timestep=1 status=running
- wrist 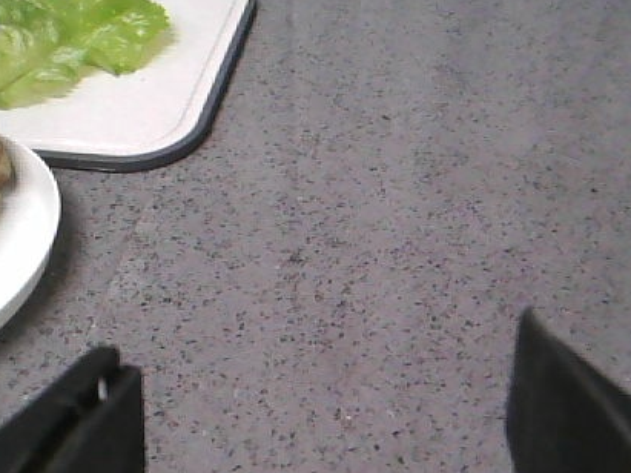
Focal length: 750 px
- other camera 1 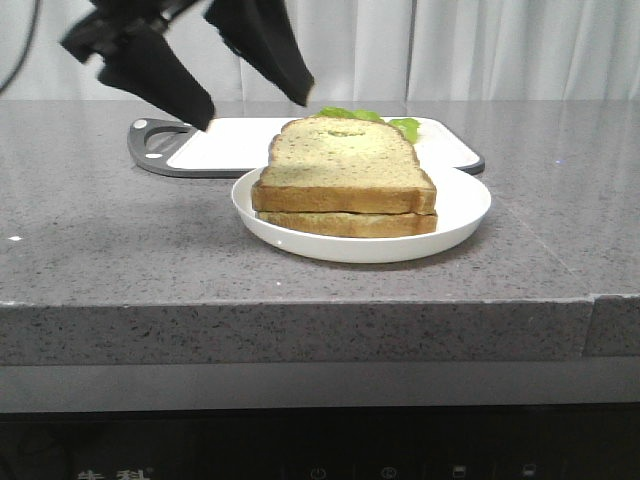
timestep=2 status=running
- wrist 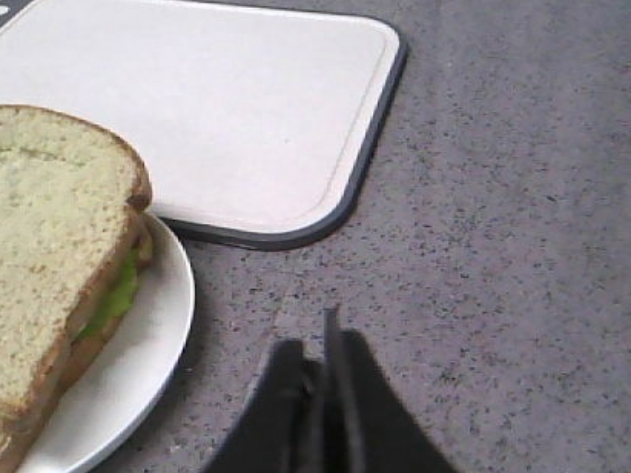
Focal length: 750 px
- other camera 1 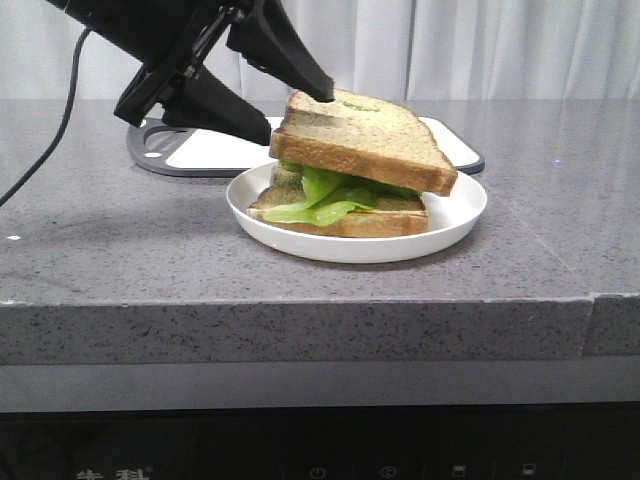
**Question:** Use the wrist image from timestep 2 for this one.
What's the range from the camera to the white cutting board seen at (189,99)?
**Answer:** 49 cm

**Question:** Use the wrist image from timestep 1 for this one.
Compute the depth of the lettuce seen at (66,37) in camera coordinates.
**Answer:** 49 cm

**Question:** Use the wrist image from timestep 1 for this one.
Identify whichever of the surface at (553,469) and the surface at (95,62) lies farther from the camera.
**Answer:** the surface at (95,62)

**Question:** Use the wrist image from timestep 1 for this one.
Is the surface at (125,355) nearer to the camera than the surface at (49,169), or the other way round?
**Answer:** the surface at (125,355)

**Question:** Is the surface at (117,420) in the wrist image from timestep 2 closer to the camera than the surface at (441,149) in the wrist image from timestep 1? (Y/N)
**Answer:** Y

